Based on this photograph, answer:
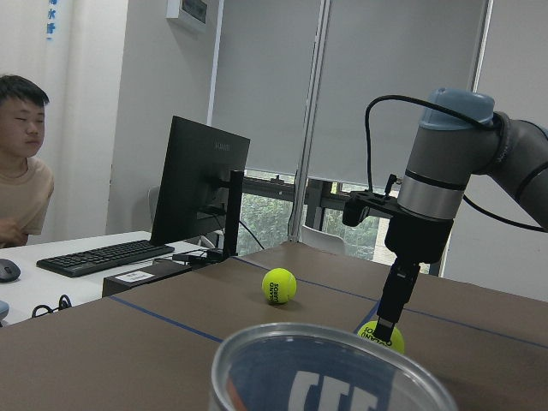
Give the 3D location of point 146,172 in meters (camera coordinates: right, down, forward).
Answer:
(-0.771, -0.210, 2.409)

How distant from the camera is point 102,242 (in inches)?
55.75

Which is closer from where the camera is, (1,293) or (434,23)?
(1,293)

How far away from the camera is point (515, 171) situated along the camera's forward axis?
1.549ft

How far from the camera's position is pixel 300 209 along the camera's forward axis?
4.491 feet

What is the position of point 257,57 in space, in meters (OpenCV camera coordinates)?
(-0.115, -1.027, 2.731)

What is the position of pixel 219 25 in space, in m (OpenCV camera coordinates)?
(-0.383, -1.281, 2.797)

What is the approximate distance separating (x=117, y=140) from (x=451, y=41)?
194.9cm

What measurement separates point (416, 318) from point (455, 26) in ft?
6.651

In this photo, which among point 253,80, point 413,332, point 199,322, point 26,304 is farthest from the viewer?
point 253,80

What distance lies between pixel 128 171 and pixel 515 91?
7.205ft

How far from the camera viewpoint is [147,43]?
2241 mm

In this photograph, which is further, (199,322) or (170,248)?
(170,248)

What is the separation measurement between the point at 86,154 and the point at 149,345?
6.382 ft

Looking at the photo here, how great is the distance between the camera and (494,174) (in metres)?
0.495

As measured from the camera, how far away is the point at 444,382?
0.562m

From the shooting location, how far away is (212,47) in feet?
9.108

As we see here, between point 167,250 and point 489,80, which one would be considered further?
point 489,80

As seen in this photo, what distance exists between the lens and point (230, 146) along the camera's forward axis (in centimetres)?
124.6

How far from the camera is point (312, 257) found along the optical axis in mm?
1204

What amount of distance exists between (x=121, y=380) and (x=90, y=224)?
1.987 meters

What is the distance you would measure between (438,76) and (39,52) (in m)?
2.239

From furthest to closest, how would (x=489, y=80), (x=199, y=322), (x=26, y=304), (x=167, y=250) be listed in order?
(x=489, y=80)
(x=167, y=250)
(x=26, y=304)
(x=199, y=322)
